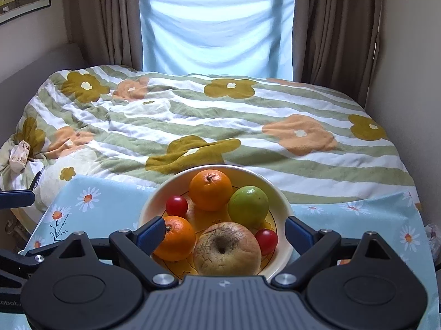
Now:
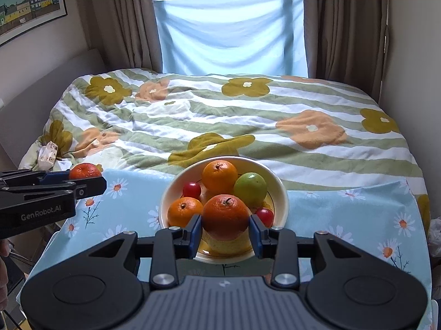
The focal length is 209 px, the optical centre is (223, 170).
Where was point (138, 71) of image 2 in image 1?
[117, 69]
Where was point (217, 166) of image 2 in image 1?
[208, 178]
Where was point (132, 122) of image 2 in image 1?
[108, 121]
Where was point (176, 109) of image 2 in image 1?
[155, 109]
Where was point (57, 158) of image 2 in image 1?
[28, 158]
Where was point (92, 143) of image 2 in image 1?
[65, 143]
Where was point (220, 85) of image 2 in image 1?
[202, 86]
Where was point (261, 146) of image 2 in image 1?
[248, 151]
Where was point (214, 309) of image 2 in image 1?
on the gripper
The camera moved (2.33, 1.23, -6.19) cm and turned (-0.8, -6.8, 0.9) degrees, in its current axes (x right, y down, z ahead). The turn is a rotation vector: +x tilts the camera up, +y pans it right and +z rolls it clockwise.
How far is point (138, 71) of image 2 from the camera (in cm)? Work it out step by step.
Same point in image 1: (117, 69)
Lens distortion: too large to triangulate
Depth by eye: about 136.1 cm
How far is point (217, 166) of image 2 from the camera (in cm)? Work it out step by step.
Same point in image 1: (208, 178)
Lens distortion: small
Without the rotation = (208, 178) rotated by (0.8, 6.8, -0.9) degrees = (233, 175)
Shift in x = 233 - 217 = 16 px
Pixels from centre = 233 - 223 = 10 px
Depth = (focal length * move right - pixels from centre * move ahead) / shift = (209 * 2.33 - 10 * (-6.19)) / 16 = (486.97 - (-61.9)) / 16 = 548.87 / 16 = 34.3 cm
